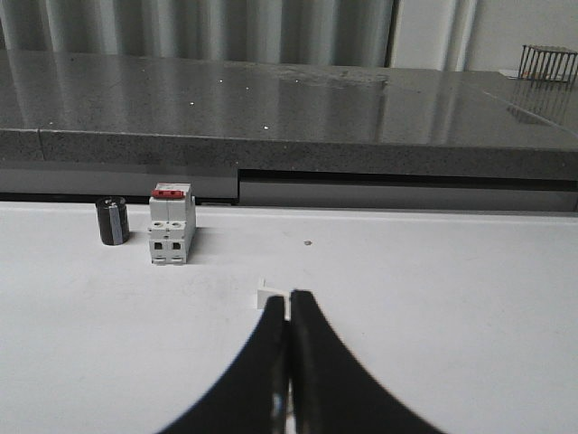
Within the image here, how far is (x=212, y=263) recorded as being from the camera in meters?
0.463

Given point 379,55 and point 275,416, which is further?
point 379,55

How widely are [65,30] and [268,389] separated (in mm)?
1156

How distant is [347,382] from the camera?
7.3cm

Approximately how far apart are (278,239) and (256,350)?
430mm

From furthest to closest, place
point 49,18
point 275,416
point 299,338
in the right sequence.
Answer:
point 49,18 > point 299,338 > point 275,416

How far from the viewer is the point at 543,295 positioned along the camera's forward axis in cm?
44.4

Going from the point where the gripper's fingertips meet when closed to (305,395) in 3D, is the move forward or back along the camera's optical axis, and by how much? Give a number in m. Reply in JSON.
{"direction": "back", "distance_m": 0.041}

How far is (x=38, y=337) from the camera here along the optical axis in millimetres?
358

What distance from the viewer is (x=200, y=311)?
1.299 feet

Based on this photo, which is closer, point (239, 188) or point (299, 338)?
point (299, 338)

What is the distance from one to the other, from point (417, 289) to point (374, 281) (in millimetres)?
42

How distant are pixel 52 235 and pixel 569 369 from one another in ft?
1.675

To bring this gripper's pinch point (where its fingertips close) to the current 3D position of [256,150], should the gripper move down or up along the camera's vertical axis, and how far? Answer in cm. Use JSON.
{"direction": "up", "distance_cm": 10.2}

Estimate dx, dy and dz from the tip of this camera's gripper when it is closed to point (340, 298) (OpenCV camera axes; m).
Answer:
(0.048, 0.056, 0.306)

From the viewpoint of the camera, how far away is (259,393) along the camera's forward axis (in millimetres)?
71

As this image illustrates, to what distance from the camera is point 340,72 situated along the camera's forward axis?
1011 mm

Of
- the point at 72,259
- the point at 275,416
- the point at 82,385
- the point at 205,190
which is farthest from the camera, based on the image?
the point at 205,190

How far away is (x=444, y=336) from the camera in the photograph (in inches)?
15.08

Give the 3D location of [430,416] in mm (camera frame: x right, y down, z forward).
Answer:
(100, 145, 311)

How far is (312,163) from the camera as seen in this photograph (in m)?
0.569

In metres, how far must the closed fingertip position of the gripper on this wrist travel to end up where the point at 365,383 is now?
0.045

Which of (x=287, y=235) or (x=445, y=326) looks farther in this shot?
(x=287, y=235)

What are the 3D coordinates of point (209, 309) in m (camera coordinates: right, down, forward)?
(-0.069, 0.092, 0.399)

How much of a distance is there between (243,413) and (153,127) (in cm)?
54.9

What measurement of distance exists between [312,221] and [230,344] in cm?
23.0

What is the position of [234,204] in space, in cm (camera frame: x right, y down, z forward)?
(-6.9, -0.2, 59.1)
